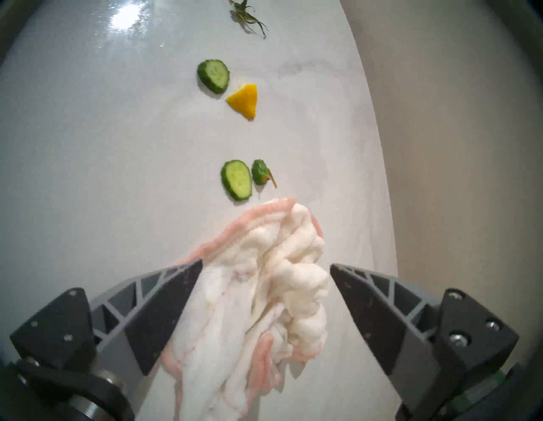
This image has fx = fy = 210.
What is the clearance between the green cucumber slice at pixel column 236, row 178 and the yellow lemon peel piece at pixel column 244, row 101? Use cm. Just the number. 4.3
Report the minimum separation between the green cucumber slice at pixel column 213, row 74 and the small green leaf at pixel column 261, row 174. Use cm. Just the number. 5.7
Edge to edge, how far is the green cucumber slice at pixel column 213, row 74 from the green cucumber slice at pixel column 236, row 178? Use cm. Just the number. 5.2
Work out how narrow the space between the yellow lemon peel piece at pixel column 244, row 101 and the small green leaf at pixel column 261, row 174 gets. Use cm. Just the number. 3.6
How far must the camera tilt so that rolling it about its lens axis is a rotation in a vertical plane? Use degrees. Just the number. 39
